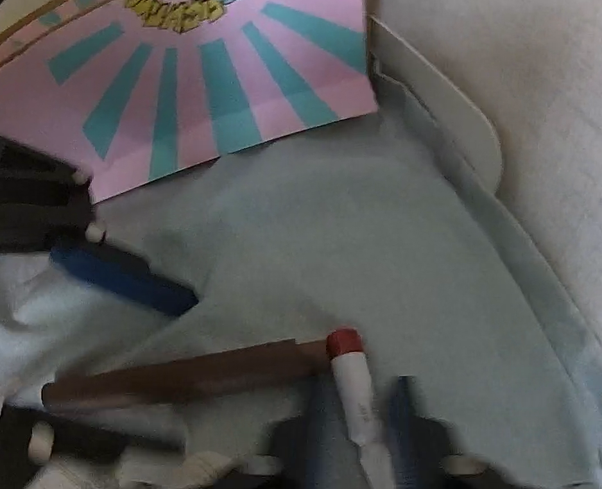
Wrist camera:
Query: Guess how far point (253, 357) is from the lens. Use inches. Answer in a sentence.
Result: The camera sees point (253, 357) at a depth of 5.1 in.
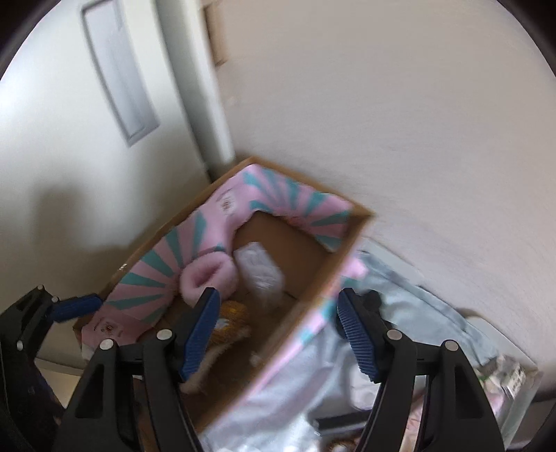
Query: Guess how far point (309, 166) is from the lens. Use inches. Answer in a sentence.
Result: The camera sees point (309, 166) at a depth of 10.6 in.
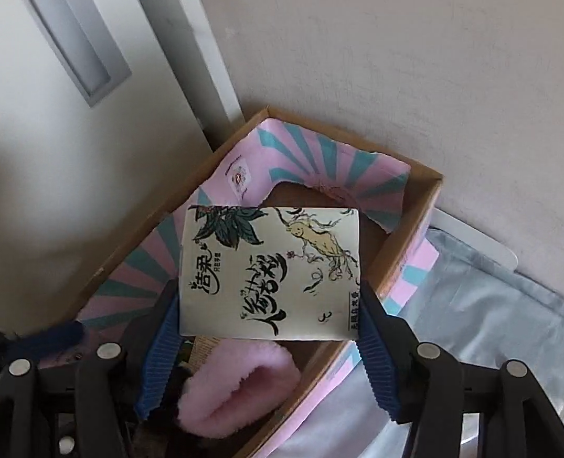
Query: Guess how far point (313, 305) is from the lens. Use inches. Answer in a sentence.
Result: The camera sees point (313, 305) at a depth of 4.3 in.
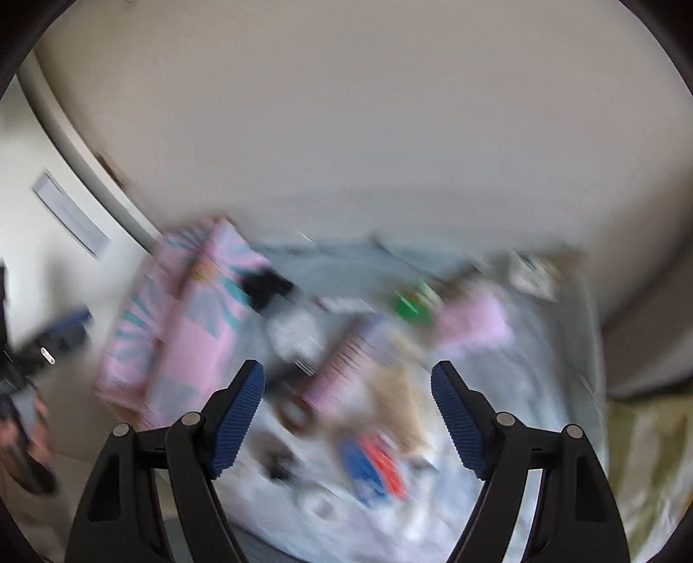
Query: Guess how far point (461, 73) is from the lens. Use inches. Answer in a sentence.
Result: The camera sees point (461, 73) at a depth of 5.3 in.
